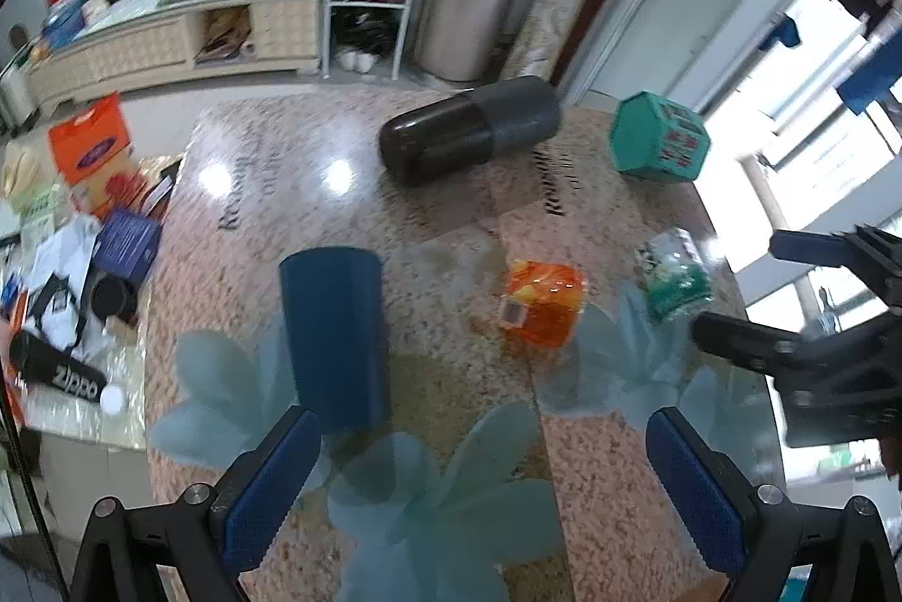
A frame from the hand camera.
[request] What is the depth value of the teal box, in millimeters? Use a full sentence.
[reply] The distance between the camera and the teal box comes out to 372 millimeters.
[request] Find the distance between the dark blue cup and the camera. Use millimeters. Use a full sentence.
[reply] The distance from the camera to the dark blue cup is 223 millimeters.
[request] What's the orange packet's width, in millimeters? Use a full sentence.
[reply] From the image, the width of the orange packet is estimated at 56 millimeters.
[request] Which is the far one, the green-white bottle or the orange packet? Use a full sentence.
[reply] Of the green-white bottle and the orange packet, the more distant from the viewpoint is the green-white bottle.
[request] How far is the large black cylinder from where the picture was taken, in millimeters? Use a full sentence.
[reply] Relative to the camera, the large black cylinder sits at a depth of 316 millimeters.
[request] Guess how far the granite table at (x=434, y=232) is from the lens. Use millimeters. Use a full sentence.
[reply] Along the camera's viewing axis, the granite table is 340 millimeters out.
